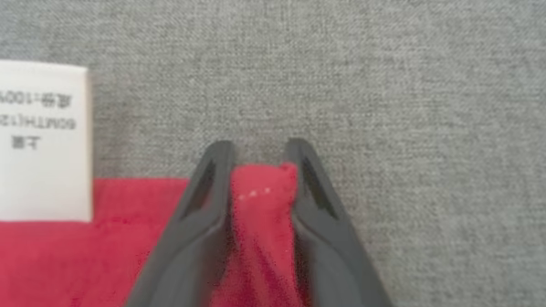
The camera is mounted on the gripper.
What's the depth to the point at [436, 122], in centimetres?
11
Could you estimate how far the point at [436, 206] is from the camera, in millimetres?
101
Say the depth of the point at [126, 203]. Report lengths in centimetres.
10
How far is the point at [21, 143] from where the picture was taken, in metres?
0.09
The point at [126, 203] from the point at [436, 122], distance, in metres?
0.07
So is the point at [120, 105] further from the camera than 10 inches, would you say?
nope
